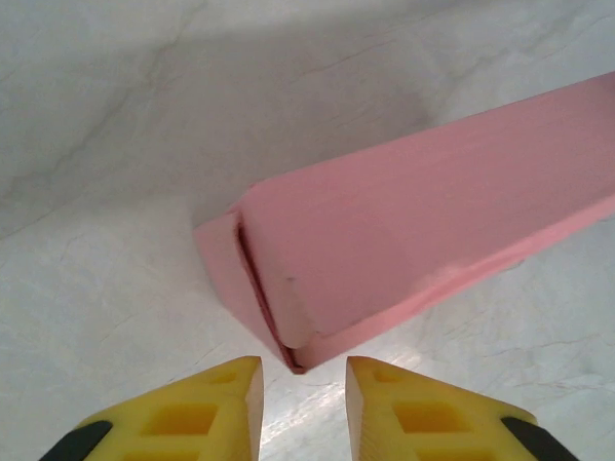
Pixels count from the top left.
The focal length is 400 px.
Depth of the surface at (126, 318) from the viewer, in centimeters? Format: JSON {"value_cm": 17.7}
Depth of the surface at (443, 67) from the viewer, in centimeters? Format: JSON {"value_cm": 24.2}
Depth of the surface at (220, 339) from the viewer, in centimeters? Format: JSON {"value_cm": 19.2}
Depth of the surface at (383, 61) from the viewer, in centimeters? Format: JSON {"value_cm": 22.7}
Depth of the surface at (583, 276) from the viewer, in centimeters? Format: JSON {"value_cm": 28.2}
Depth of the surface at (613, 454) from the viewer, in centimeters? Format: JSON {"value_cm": 28.9}
